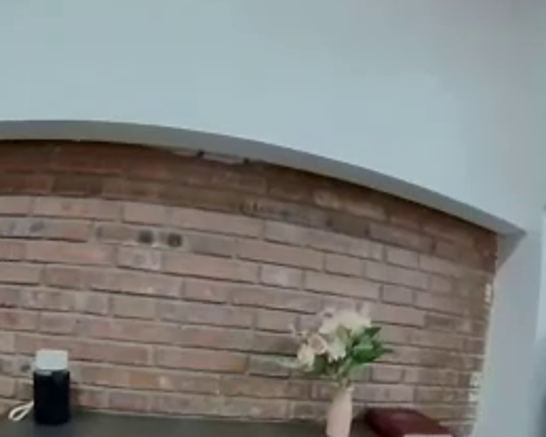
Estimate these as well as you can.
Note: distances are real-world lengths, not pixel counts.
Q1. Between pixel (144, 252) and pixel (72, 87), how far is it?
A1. 43.0 centimetres

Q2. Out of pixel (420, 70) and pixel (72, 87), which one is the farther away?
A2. pixel (420, 70)

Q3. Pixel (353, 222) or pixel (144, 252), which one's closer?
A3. pixel (144, 252)

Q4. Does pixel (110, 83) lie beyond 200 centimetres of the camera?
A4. no

